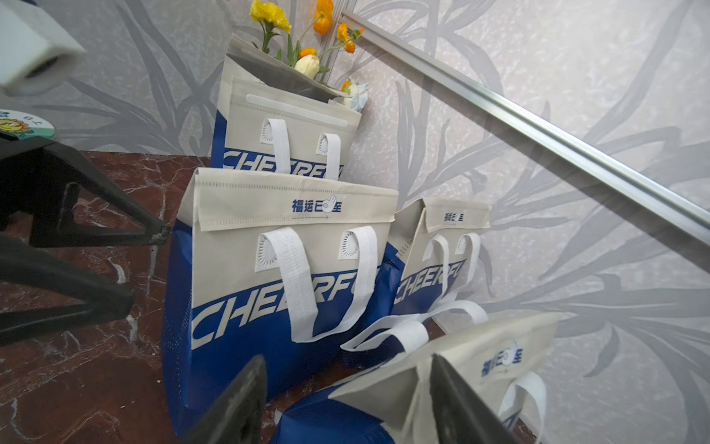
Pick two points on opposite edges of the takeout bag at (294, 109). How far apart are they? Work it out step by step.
Actual size ≈ 21.4 cm
Endpoints: (218, 100), (359, 117)
Size in pixels = √((359 − 218)² + (117 − 100)²) = 142 px
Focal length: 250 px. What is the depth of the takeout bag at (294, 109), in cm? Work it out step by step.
Distance from the camera = focal length × actual size / size in pixels = 250 × 21.4 / 142 = 37.7 cm
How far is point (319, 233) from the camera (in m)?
0.227
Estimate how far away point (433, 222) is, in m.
0.294
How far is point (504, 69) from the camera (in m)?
0.452
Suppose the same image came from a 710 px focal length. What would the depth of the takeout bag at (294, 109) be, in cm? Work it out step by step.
Distance from the camera = focal length × actual size / size in pixels = 710 × 21.4 / 142 = 107.0 cm
